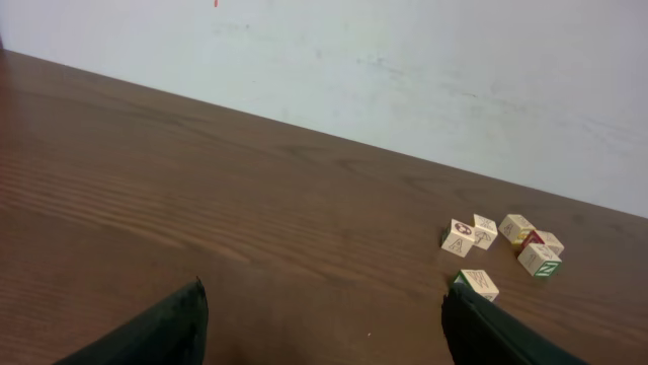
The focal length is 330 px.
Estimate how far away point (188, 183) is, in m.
0.39
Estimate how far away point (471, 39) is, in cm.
52.4
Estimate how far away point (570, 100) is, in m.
0.57
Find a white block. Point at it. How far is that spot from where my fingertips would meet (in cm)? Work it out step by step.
Where the fingertips would meet: at (323, 300), depth ≈ 9.5 cm
White block: at (458, 238), depth ≈ 39.5 cm
Ahead = object depth - fingertip depth = 39.5 - 9.5 = 30.0 cm
Right of the fingertips ≈ 16.0 cm
Down from the fingertips ≈ 3.3 cm
Total distance = √(ahead² + right² + down²) = √(30.0² + 16.0² + 3.3²) = 34.2 cm
